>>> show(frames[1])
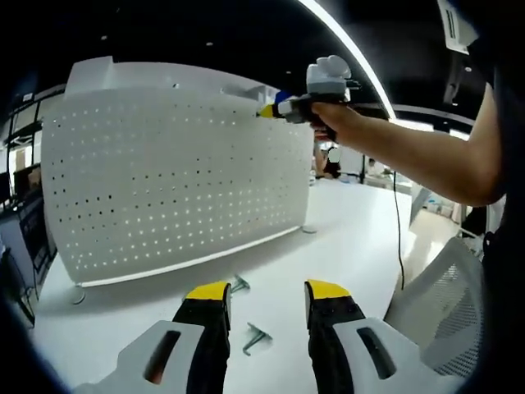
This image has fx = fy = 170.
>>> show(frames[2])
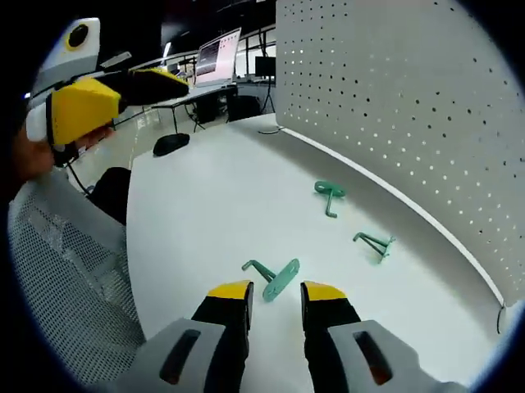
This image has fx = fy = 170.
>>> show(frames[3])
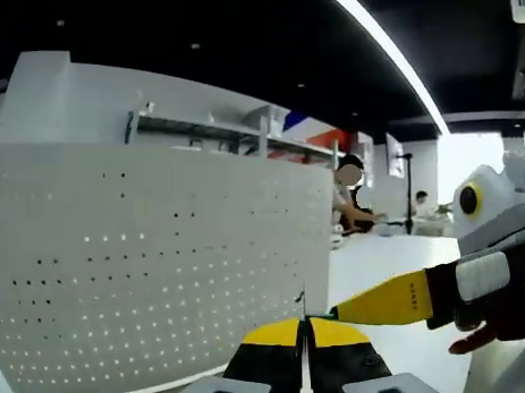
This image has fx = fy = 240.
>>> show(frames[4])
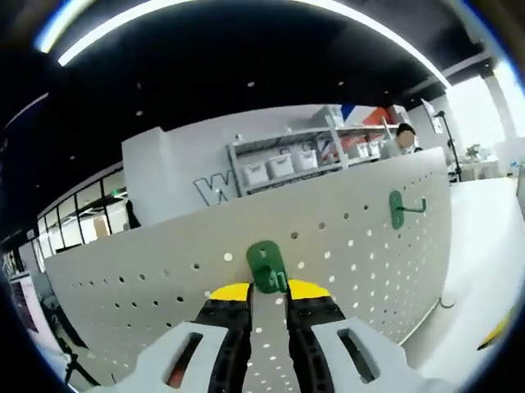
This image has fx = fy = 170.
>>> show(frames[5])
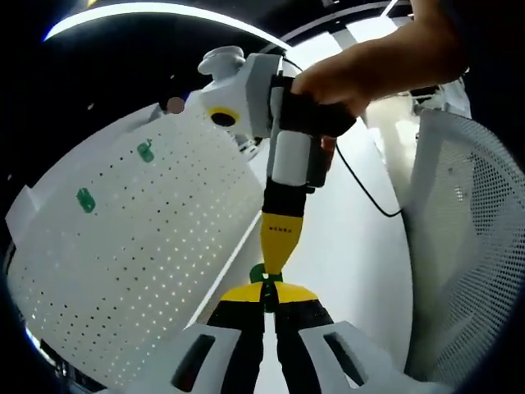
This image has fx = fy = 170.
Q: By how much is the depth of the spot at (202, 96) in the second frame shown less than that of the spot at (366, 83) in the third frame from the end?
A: 2.598 metres
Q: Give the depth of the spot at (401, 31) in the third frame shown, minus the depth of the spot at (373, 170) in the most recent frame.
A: 1.505 metres
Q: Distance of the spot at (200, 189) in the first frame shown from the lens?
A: 0.335 metres
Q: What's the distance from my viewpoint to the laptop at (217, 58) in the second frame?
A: 0.503 metres
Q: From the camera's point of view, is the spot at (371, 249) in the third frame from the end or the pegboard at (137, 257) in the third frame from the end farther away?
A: the spot at (371, 249) in the third frame from the end
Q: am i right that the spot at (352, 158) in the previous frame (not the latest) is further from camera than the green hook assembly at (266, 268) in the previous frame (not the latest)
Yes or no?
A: yes
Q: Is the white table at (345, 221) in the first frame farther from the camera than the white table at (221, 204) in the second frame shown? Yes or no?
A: yes
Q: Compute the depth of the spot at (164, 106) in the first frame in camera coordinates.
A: 0.240 metres
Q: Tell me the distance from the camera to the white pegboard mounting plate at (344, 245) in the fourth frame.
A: 0.139 metres
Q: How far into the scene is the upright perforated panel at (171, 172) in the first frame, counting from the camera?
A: 0.287 metres
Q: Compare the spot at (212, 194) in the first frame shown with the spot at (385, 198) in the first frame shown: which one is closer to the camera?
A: the spot at (212, 194) in the first frame shown
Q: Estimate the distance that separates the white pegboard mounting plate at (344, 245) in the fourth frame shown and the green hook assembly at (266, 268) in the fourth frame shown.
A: 0.072 metres
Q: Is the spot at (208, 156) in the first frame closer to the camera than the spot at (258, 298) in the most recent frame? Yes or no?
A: no
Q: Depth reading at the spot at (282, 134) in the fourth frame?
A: 2.217 metres
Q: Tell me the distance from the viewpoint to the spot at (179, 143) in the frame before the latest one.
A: 2.425 metres
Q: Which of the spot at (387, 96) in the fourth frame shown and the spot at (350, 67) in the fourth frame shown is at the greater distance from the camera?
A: the spot at (387, 96) in the fourth frame shown
